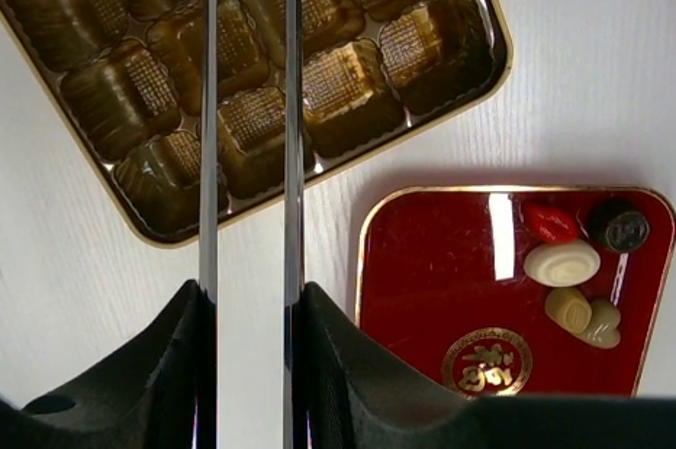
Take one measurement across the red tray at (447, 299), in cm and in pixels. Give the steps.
True span ≈ 16.5 cm
Edge pixels: (357, 291), (660, 291)
Span in the image = 660 − 357 = 303 px
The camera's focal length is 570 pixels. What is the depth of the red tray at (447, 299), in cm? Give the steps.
Distance = focal length × true span ÷ span in the image = 570 × 16.5 ÷ 303 = 31.0 cm
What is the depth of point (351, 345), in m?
0.100
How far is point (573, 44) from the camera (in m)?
0.282
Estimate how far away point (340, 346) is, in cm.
9.8
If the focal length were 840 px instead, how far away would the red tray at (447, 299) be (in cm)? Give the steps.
Distance = focal length × true span ÷ span in the image = 840 × 16.5 ÷ 303 = 45.7 cm
